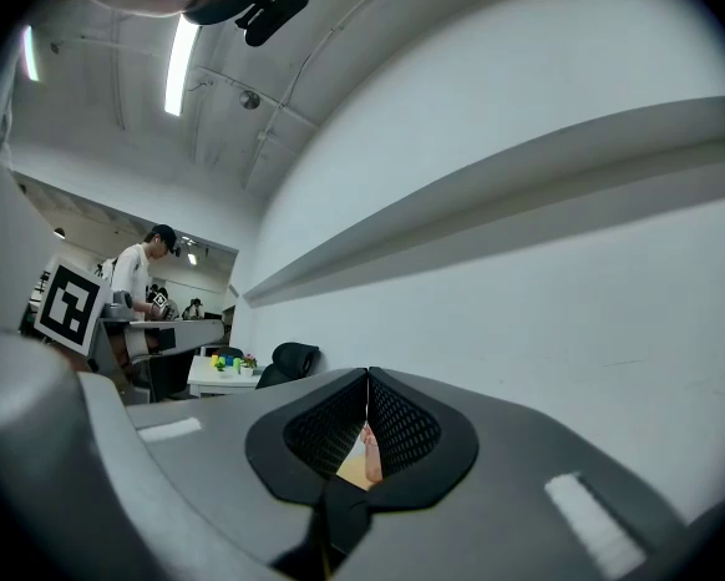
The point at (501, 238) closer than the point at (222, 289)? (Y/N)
Y
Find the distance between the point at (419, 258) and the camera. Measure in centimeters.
54.6 centimetres
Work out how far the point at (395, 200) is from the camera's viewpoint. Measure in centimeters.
45.0 centimetres
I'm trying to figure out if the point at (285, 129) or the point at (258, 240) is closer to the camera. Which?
The point at (285, 129)
